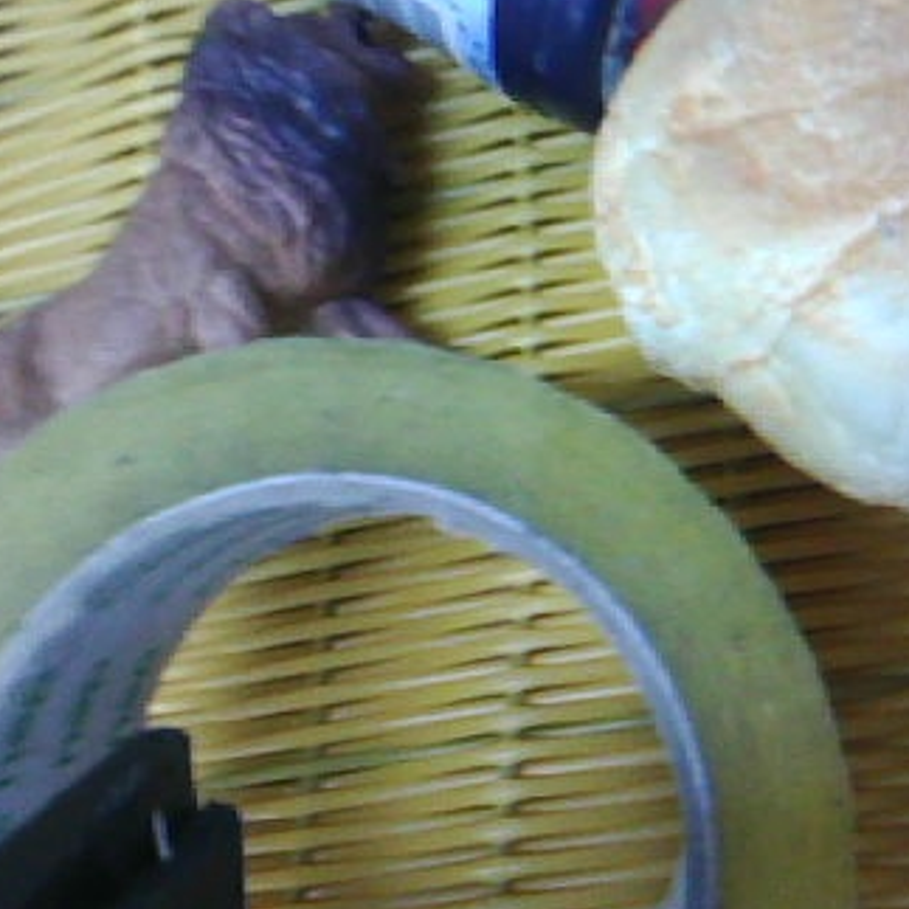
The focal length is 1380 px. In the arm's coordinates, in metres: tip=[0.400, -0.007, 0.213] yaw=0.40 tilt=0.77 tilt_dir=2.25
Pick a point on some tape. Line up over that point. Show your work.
Tape: pixel (316, 758)
Going straight down, the gripper lands at: (712, 850)
Offset right in the picture ≈ -0.074 m
Offset up in the picture ≈ 0.020 m
Picture right, in the arm's axes = (cos(yaw), sin(yaw)) = (cos(0.40), sin(0.40)) = (0.921, 0.389)
Picture up, in the arm's axes = (-sin(yaw), cos(yaw)) = (-0.389, 0.921)
Move = offset right × picture right + offset up × picture up = -0.074 × (0.921, 0.389) + 0.020 × (-0.389, 0.921) = (-0.076, -0.010) m
New position = tip + move = (0.400, -0.007) + (-0.076, -0.010) = (0.324, -0.017) m
Length of the move = √((-0.076)² + (-0.010)²) = 0.077 m
Lined up before moving (within 0.02 m)? 0.077 ≥ 0.02, so no
